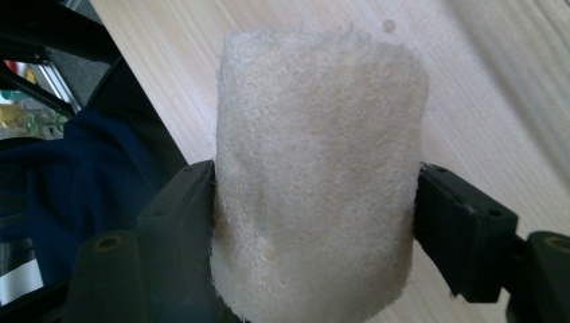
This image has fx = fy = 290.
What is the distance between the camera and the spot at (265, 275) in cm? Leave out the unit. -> 7.8
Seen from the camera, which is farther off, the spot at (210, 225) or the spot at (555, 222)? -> spot at (555, 222)
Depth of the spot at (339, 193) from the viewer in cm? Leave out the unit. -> 7.2
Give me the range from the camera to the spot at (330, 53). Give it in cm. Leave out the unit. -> 6.4
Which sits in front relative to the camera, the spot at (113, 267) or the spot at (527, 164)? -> spot at (113, 267)
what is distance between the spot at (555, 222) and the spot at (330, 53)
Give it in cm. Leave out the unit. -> 14.2
